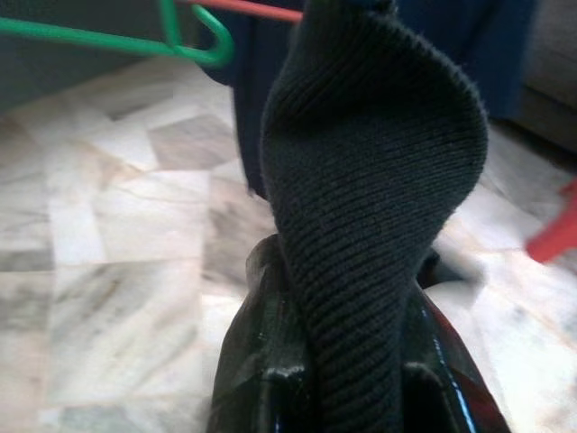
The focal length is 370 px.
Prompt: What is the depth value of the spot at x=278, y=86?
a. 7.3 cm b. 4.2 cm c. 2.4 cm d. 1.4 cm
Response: a

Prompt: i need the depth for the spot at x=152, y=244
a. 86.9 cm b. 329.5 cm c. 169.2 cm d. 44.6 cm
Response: a

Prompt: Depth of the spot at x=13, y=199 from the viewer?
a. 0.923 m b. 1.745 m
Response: a

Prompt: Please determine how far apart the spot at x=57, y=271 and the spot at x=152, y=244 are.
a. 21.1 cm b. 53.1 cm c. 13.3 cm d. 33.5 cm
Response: a

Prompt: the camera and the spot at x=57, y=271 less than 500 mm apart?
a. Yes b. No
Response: b

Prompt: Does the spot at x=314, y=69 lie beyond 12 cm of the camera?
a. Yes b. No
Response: b

